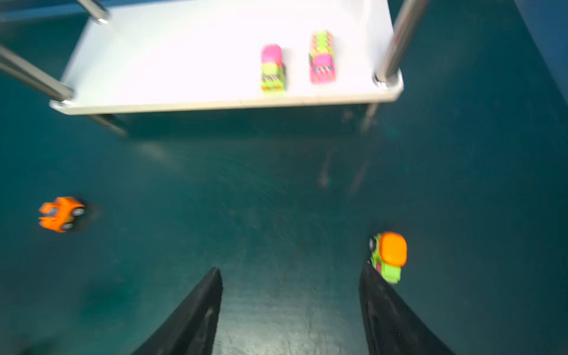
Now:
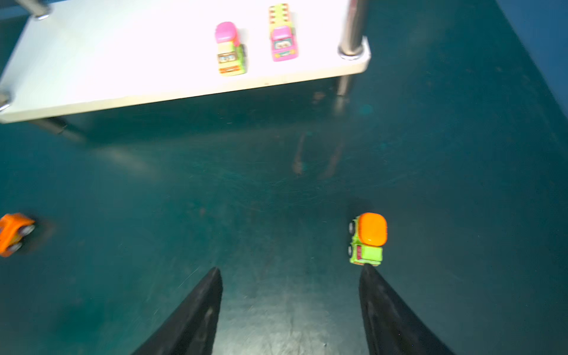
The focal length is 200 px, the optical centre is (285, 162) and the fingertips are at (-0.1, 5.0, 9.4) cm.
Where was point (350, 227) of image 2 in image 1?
[370, 243]
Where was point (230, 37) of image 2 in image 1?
[275, 59]
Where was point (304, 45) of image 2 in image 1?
[342, 71]
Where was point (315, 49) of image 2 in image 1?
[352, 76]
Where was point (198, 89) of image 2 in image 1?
[240, 101]
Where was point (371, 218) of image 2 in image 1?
[392, 238]
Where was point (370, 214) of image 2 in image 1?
[391, 234]
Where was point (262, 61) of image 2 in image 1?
[302, 82]
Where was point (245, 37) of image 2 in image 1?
[287, 58]
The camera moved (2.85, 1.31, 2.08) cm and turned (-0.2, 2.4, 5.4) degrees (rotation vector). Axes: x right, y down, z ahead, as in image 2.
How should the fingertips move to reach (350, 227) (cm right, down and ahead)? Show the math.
Match in image 1: (370, 243)
Lens distortion: small
With the camera's turn undone = (370, 243) rotated by (0.2, -2.4, -5.4) degrees = (367, 233)
Shift in x = 367 - 350 = 17 px
Pixels from centre = 367 - 285 = 82 px
Depth = (focal length * move right - pixels from centre * move ahead) / shift = (200 * 2.85 - 82 * 2.08) / 17 = (570 - 170.56) / 17 = 399.44 / 17 = 23.5 cm
Right of the camera ≈ 7.7 cm
Down from the camera ≈ 7.2 cm
From the fingertips = (right, down, depth) - fingertips = (7.7, 7.2, 23.5) - (-0.1, 5.0, 9.4) = (7.8, 2.2, 14.1) cm
Between the fingers? no
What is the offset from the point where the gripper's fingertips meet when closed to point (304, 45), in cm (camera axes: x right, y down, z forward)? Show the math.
Match in image 1: (342, 71)
Lens distortion: small, but non-square pixels can throw off triangulation
Depth ≈ 24.3 cm
Right of the camera ≈ 2.3 cm
Down from the camera ≈ -13.3 cm
From the fingertips = (right, down, depth) - fingertips = (2.3, -13.3, 24.3) - (-0.1, 5.0, 9.4) = (2.4, -18.3, 14.9) cm
Between the fingers? no
